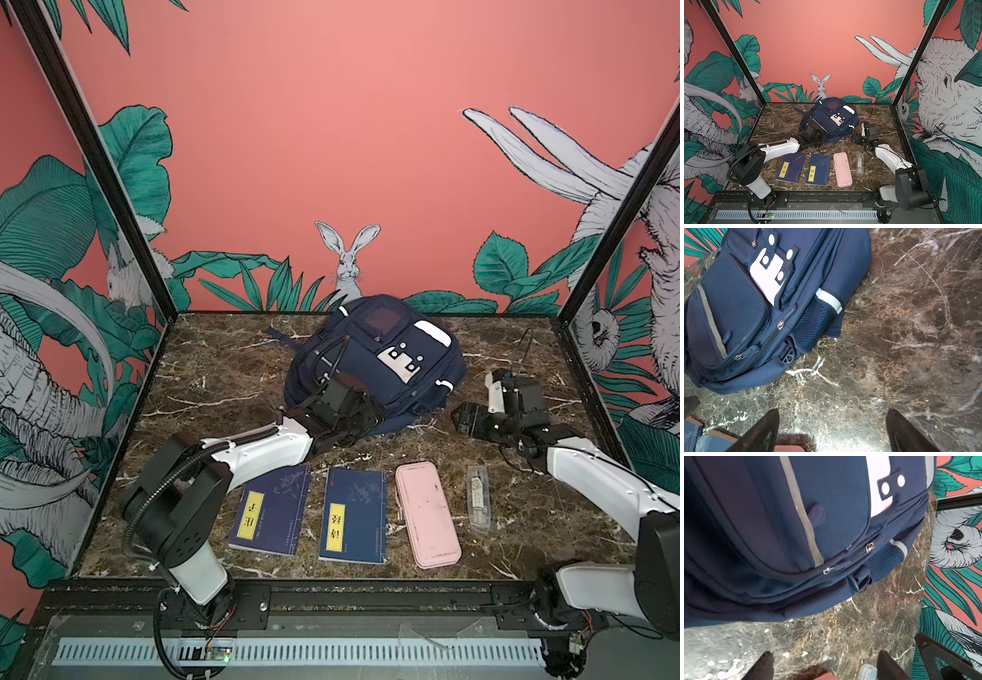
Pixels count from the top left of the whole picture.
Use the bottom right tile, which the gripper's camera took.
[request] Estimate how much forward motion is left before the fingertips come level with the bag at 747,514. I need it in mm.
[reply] about 39 millimeters
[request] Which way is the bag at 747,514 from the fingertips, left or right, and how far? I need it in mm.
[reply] left: 45 millimeters
